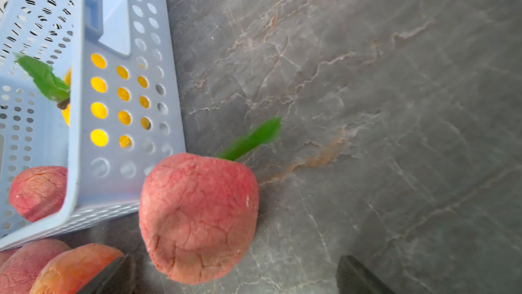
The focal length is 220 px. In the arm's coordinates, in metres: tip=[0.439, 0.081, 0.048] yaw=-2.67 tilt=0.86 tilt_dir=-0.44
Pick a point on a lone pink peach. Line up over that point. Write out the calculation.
Lone pink peach: at (199, 218)
Where the gripper would land: (275, 247)
Gap right in the image ≈ -0.013 m
Gap up in the image ≈ 0.018 m
Image right, in the arm's axes = (cos(yaw), sin(yaw)) = (cos(-2.67), sin(-2.67)) = (-0.891, -0.454)
Image up, in the arm's axes = (-sin(yaw), cos(yaw)) = (0.454, -0.891)
Move = gap right × image right + gap up × image up = -0.013 × (-0.891, -0.454) + 0.018 × (0.454, -0.891) = (0.020, -0.010) m
Target = tip + move = (0.439, 0.081) + (0.020, -0.010) = (0.459, 0.071) m
Distance to move = √(0.020² + (-0.010)²) = 0.022 m
Lined up already (within 0.02 m)? 0.022 ≥ 0.02, so no
